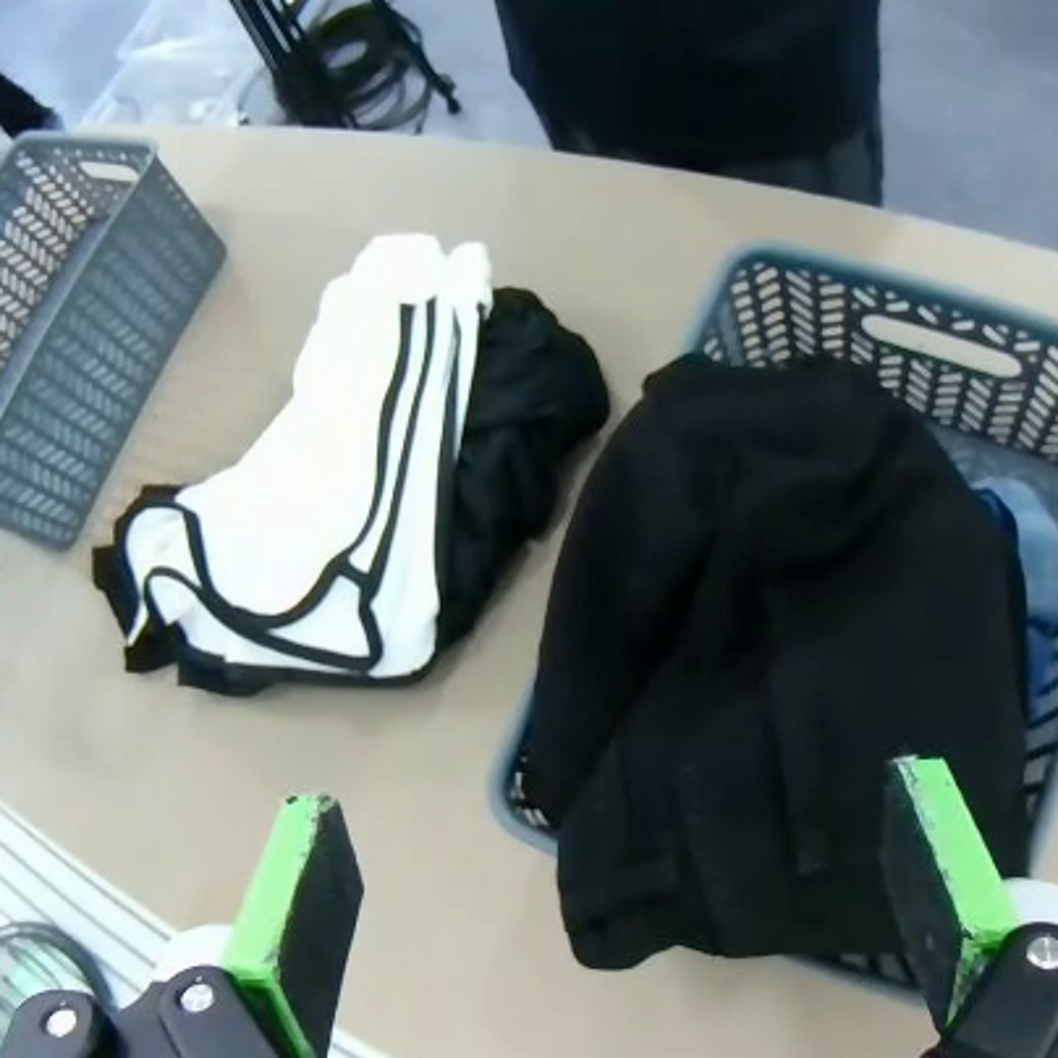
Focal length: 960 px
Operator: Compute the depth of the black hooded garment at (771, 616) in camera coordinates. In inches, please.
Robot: Depth: 13.7 inches.
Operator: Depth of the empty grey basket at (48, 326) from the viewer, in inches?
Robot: I'd estimate 21.2 inches.
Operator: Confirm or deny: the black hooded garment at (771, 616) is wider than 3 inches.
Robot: Yes
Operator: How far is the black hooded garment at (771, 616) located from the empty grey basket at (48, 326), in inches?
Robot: About 20.6 inches.
